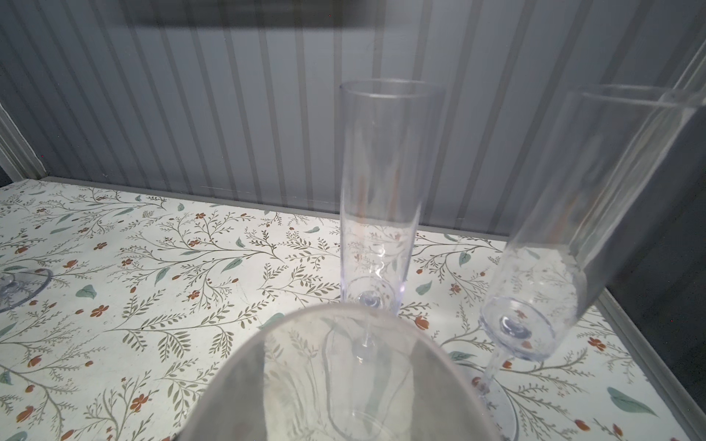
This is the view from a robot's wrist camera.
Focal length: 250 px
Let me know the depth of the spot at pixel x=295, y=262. Depth: 36.8 centimetres.
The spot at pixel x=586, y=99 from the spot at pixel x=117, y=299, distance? It comes to 46.2 centimetres.
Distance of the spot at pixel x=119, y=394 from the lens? About 23.3 centimetres.
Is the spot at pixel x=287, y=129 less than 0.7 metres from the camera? Yes.
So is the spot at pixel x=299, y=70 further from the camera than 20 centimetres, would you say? Yes.
